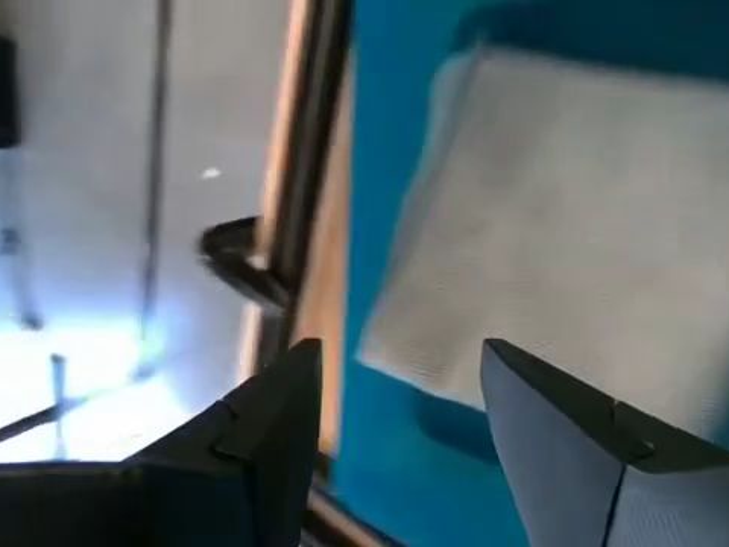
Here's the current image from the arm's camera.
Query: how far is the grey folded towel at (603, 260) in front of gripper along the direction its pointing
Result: Around 9.6 centimetres
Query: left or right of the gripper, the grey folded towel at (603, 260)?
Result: Right
